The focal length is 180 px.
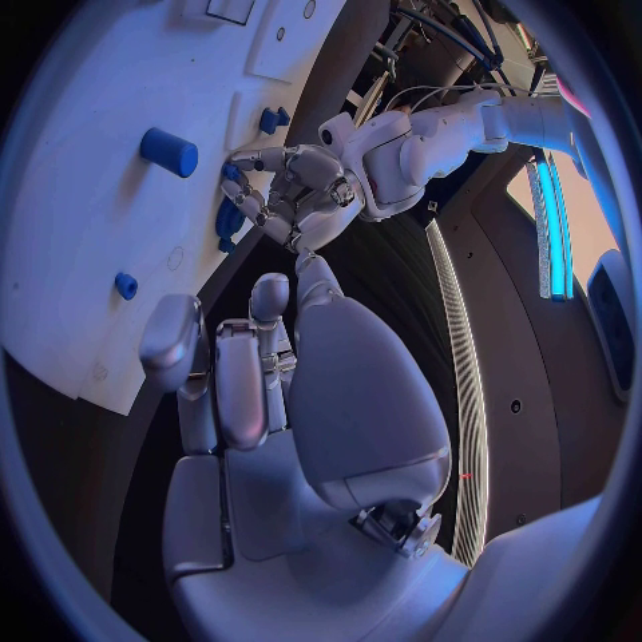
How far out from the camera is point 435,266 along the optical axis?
224.8 centimetres

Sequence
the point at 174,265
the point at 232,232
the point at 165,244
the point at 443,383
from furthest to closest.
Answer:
the point at 443,383, the point at 232,232, the point at 174,265, the point at 165,244

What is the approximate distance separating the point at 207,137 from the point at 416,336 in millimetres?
1465

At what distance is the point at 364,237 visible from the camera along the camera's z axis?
1361mm

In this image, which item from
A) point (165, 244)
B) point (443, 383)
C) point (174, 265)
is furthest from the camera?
point (443, 383)

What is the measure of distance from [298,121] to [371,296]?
37.99 inches

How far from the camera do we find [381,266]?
4.377 ft

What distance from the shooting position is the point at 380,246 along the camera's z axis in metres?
1.449

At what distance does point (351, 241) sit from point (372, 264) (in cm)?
21.0

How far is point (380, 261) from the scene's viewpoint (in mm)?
1357

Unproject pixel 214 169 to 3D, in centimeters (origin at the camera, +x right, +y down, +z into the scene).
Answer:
(-10.6, -12.6, 14.3)

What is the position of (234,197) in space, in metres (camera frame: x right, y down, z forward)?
(-0.092, -0.111, 0.171)

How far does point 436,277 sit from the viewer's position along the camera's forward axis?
6.900 feet

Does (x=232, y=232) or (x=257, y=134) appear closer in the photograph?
(x=257, y=134)

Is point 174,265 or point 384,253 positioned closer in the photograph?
point 174,265

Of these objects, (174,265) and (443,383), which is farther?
(443,383)

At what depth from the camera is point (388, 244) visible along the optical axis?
155.7 centimetres

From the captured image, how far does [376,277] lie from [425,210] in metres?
2.182

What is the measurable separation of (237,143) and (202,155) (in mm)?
47

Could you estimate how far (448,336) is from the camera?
65.49 inches

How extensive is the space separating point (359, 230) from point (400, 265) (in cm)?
50.4

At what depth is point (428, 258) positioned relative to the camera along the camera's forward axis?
85.97 inches

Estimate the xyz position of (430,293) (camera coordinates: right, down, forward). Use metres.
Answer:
(1.237, -0.235, 1.728)
